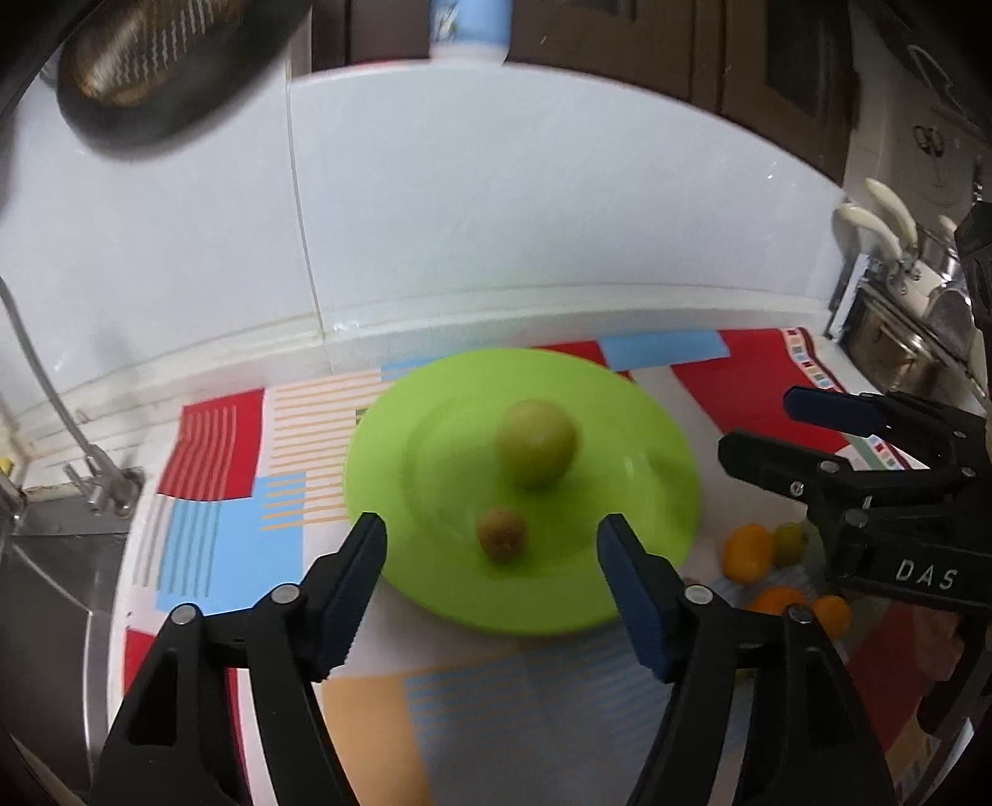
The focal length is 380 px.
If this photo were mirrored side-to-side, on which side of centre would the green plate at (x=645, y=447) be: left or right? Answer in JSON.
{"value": "left"}
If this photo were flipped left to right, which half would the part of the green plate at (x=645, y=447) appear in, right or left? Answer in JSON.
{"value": "left"}
